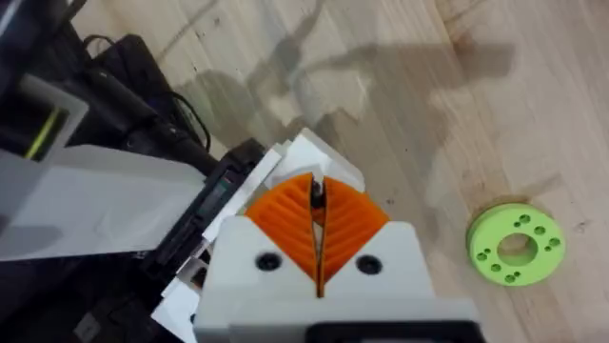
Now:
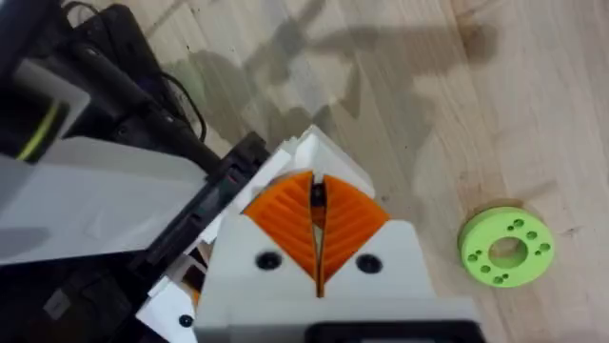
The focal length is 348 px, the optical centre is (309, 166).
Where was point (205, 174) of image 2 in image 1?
[203, 177]
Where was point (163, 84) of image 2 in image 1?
[174, 104]
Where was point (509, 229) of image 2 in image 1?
[516, 225]
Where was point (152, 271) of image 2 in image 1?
[162, 270]
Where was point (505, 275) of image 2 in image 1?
[517, 273]
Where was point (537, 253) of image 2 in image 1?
[547, 249]
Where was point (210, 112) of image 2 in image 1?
[218, 128]
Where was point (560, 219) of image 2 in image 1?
[569, 214]
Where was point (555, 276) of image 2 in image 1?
[569, 273]
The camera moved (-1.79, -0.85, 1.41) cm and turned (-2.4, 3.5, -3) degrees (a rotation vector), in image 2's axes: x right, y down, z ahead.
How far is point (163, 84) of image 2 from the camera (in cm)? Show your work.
Match in image 1: (174, 104)
Lens distortion: small
Corrected for the turn = (174, 104) rotated by (2.4, -3.5, 3) degrees = (152, 79)
Shift in x = 152 − 163 = -11 px
Pixels from centre = 152 − 309 = -157 px
Depth = (focal length × move right − pixels from centre × move ahead) / shift = (348 × (-1.79) − (-157) × 1.41) / (-11) = (-622.92 − (-221.37)) / (-11) = -401.55 / (-11) = 36.5 cm
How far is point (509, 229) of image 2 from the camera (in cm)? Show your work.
Match in image 1: (516, 225)
Lens distortion: small
Corrected for the turn = (516, 225) rotated by (2.4, -3.5, 3) degrees = (484, 218)
Shift in x = 484 − 509 = -25 px
Pixels from centre = 484 − 309 = 175 px
Depth = (focal length × move right − pixels from centre × move ahead) / shift = (348 × (-1.79) − 175 × 1.41) / (-25) = (-622.92 − 246.75) / (-25) = -869.67 / (-25) = 34.8 cm
